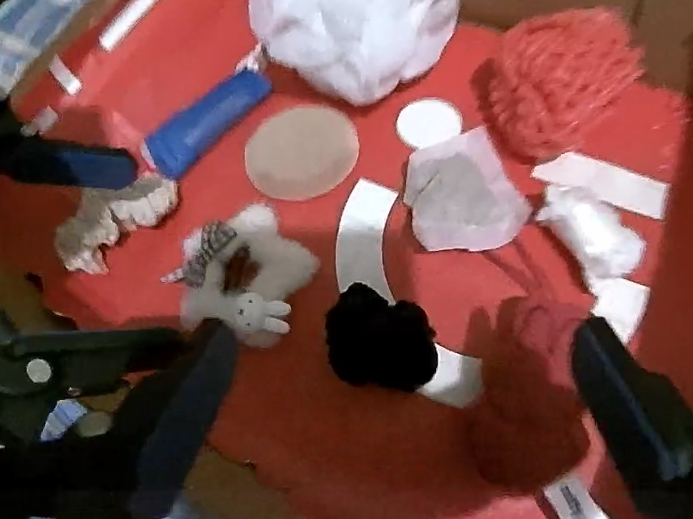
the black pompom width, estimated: 1.5 in
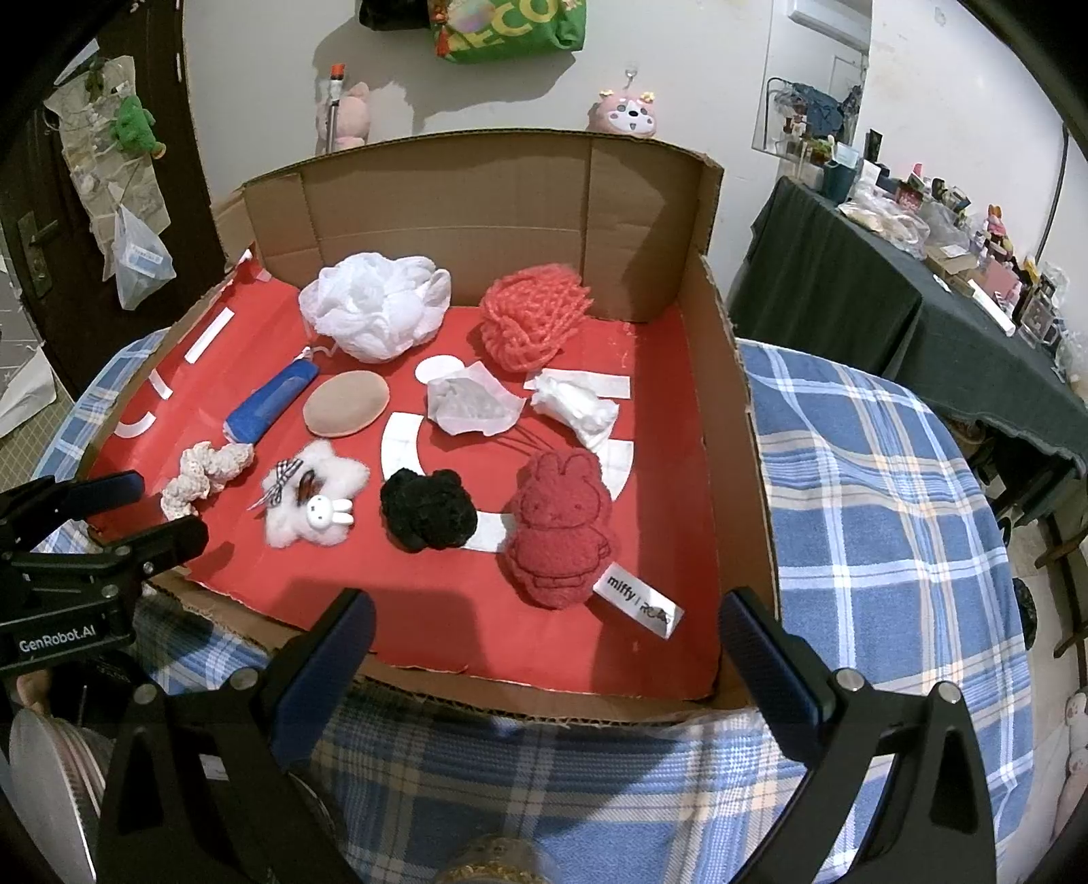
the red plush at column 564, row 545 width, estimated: 1.5 in
